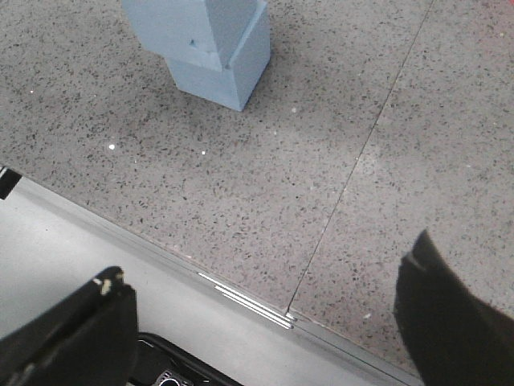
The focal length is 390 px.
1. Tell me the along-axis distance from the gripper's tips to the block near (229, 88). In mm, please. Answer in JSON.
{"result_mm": 200}
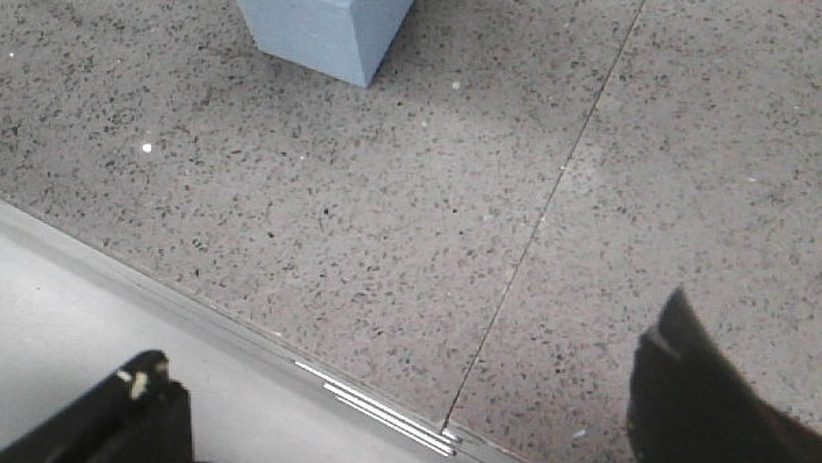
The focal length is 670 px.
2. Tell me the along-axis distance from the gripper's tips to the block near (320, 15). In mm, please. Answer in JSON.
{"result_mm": 189}
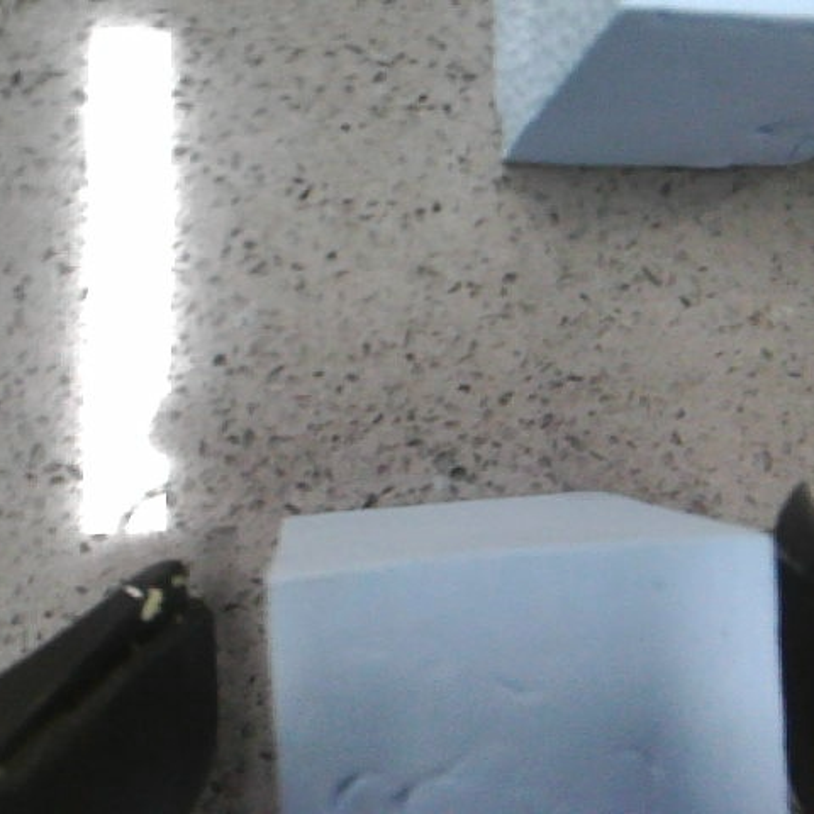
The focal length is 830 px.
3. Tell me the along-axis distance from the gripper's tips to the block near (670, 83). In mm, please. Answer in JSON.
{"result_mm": 30}
